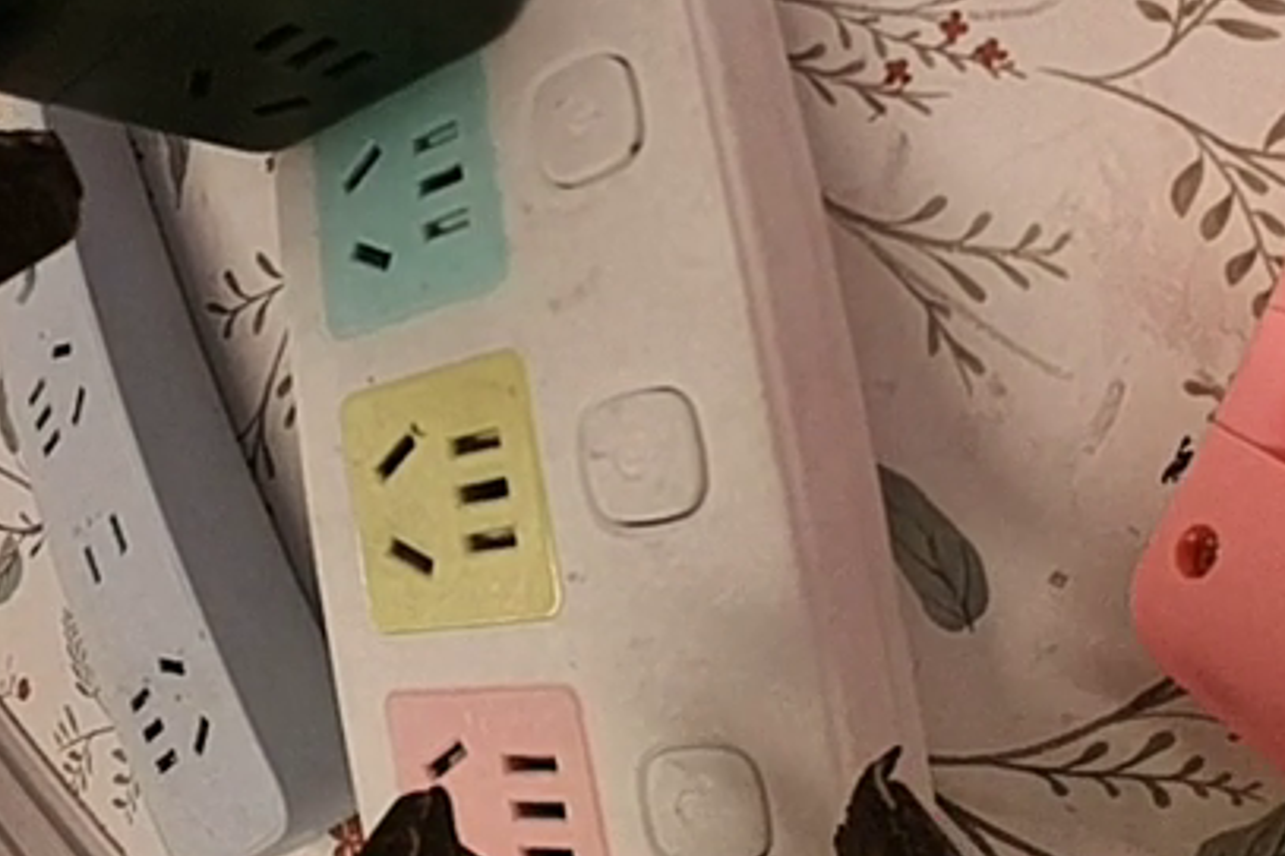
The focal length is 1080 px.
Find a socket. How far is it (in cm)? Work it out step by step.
Position in the image: (437, 446)
Endpoints: (428, 373), (469, 626)
Apparent size = sqrt((469 - 428)^2 + (626 - 373)^2) = 256 px
Physical size: about 3.3 cm
Depth = focal length * physical size / apparent size = 1080 * 3.3 / 256 = 13.9 cm
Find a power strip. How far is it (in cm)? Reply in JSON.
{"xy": [591, 472], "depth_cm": 12.5}
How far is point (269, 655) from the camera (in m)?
0.170
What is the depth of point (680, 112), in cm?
12.4
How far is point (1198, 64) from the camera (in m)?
0.120
